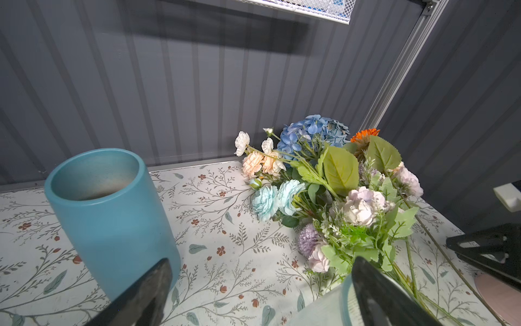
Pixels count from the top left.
Tell me how far into the scene the teal cylinder vase seen at (113, 220) sits, measured from the camera. [m]

0.157 m

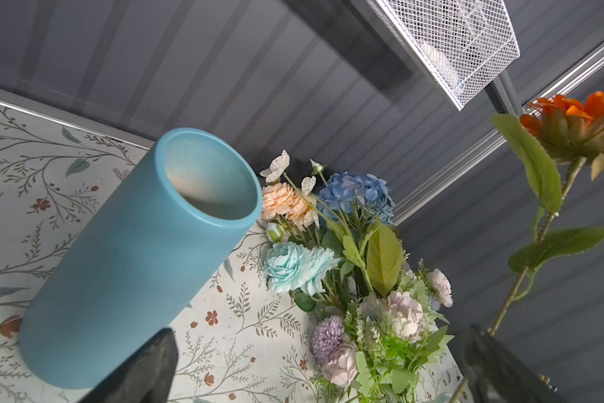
Tell me how far into the scene the red-orange daisy seen at (603, 127) sits, measured from the camera. [m]

0.195 m

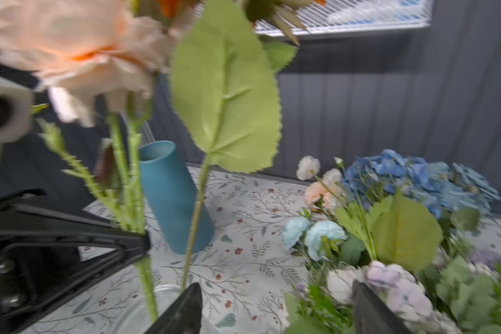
Tell me how far into the scene the big leaf seen at (224, 91) sits, measured from the camera. [m]

0.112 m

